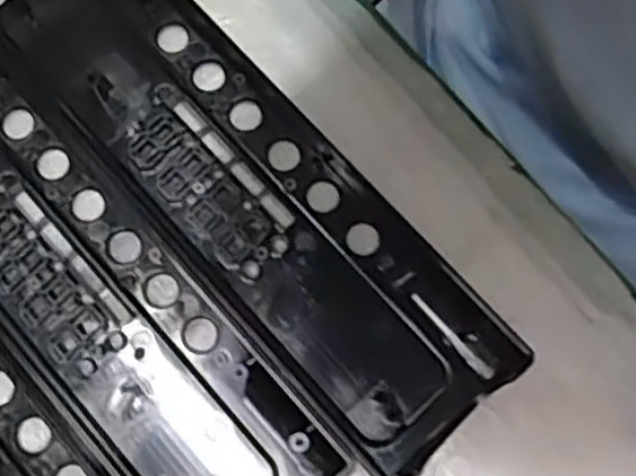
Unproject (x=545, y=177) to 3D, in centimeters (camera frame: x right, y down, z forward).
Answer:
(12.2, -3.3, 43.1)

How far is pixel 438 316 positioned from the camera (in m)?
0.29

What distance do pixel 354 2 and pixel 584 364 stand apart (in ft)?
0.54

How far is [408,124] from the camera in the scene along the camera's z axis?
308 millimetres

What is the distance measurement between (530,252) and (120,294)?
155mm

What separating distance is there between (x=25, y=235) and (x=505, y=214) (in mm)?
182

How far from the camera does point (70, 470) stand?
0.28 m

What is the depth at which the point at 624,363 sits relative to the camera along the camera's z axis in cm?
30.0

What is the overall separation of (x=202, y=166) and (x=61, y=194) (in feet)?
0.18

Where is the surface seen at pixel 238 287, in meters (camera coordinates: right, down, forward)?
(-0.029, 0.018, 0.287)

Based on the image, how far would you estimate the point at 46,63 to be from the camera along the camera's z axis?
297 millimetres

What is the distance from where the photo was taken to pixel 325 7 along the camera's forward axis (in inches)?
12.29

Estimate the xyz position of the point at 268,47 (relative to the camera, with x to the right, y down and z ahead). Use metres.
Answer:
(-0.020, -0.076, 0.307)

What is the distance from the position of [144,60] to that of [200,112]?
1.21 inches

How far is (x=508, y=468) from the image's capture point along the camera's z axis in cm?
28.9

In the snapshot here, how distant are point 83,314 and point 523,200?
0.564 feet

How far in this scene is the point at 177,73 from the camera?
0.30 meters

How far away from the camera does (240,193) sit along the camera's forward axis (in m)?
0.29
